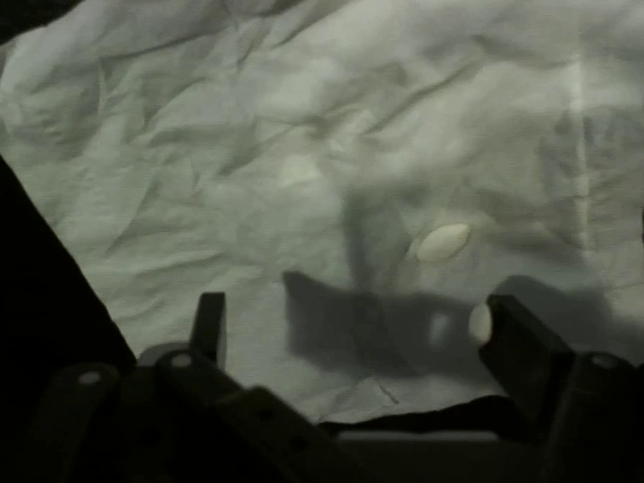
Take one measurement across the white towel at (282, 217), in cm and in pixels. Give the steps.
Actual size ~ 21.3 cm
Edge pixels: (44, 217), (642, 217)
Apparent size = 642 - 44 = 598 px
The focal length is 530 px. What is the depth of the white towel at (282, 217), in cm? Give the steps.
Depth = focal length * actual size / apparent size = 530 * 21.3 / 598 = 18.9 cm
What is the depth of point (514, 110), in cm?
16.6
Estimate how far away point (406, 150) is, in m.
0.175
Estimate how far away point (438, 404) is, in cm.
23.7
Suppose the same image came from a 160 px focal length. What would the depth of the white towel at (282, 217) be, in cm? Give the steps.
Depth = focal length * actual size / apparent size = 160 * 21.3 / 598 = 5.7 cm
